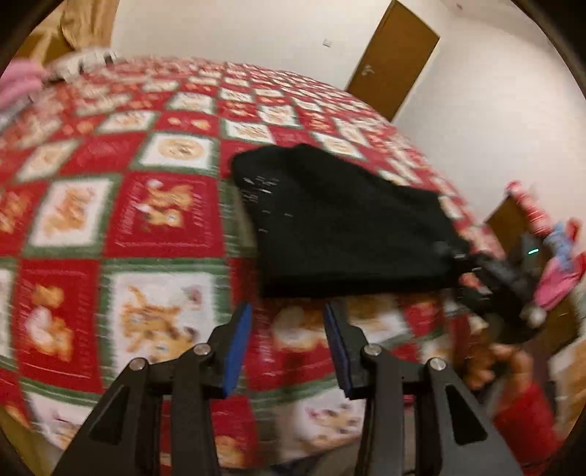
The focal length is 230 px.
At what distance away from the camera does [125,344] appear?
4.00 inches

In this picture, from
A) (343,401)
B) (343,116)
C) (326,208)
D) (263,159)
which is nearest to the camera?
(343,401)

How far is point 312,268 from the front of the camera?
13.4cm

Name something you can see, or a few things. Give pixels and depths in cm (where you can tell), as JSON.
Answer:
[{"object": "black pants", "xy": [341, 220], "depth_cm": 17.5}, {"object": "brown door", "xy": [394, 59]}]

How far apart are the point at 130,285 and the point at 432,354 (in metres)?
0.28

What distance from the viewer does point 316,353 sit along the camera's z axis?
143mm

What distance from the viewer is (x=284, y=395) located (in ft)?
0.40

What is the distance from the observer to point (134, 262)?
128 millimetres

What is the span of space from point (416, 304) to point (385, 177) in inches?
9.35

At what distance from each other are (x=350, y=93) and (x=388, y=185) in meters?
2.61

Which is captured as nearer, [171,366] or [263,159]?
[171,366]

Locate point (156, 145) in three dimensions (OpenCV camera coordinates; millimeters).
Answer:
(-148, -120, 205)

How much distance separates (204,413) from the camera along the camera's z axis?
0.05 metres

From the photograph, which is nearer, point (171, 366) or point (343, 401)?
point (171, 366)

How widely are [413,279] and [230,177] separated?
0.20 metres

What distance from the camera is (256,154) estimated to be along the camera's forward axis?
0.670 feet

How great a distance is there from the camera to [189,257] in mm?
147

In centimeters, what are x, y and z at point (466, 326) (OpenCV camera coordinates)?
(24.5, 10.4, 21.9)
